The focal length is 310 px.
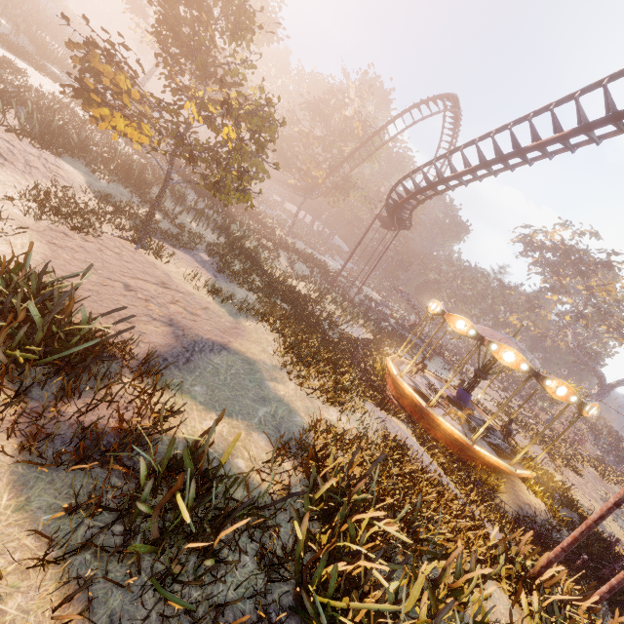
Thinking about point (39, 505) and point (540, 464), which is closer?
point (39, 505)

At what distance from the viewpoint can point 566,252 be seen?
45375 mm

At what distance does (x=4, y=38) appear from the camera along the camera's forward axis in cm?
1739

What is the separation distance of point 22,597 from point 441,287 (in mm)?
80476

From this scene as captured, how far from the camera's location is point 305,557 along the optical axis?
4.27 m

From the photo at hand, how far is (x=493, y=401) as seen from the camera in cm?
3094

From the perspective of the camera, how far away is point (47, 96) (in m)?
15.9

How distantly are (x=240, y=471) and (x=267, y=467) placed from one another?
55 centimetres

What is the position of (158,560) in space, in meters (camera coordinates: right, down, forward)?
(-1.55, 2.50, 3.14)

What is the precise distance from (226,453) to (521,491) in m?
12.9

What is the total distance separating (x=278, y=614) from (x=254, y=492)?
1581 millimetres

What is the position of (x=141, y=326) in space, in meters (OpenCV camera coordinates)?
(-3.68, 0.31, 6.75)

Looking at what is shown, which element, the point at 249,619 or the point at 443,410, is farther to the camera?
the point at 443,410

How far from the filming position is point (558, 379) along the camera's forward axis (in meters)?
11.0

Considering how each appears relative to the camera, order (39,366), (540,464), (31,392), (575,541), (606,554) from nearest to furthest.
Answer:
(31,392) → (39,366) → (575,541) → (606,554) → (540,464)

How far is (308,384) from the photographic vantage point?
8.54 meters

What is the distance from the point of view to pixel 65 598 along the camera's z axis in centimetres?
250

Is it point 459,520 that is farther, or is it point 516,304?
point 516,304

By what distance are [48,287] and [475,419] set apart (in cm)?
1763

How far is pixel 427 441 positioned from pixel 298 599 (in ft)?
32.2

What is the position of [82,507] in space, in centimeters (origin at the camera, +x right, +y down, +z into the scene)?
(-246, 209, 334)

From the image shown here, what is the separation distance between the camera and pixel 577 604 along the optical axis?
20.4 ft

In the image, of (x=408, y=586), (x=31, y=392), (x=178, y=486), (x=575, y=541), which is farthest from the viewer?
(x=575, y=541)
